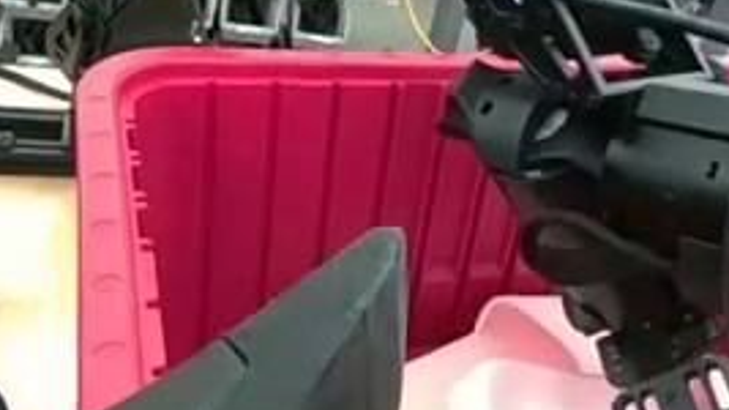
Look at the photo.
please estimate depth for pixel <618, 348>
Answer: 0.396 m
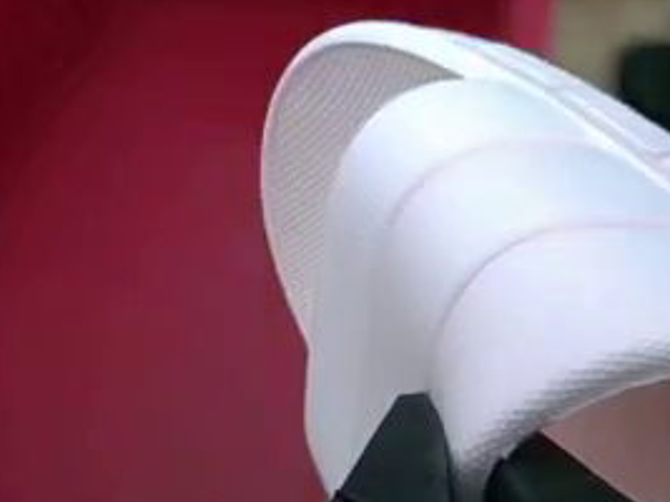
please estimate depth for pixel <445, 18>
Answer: 0.716 m
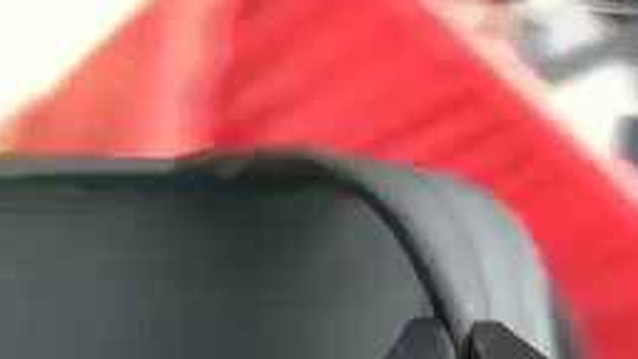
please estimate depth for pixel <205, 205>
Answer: 0.162 m
